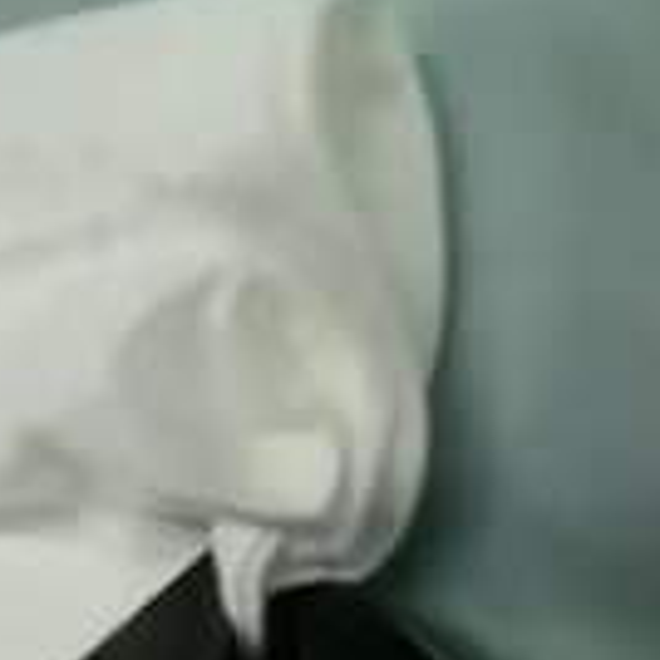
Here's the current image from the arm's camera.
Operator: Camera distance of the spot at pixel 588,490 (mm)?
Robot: 141 mm.
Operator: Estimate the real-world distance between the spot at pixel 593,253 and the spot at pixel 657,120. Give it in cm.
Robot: 1.7 cm.
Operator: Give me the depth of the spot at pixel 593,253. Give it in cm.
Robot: 12.8 cm.
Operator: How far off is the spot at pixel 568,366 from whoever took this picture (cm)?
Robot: 13.6 cm.
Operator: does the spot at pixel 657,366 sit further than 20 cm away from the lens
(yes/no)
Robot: No.
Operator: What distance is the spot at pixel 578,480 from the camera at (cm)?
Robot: 14.2 cm.
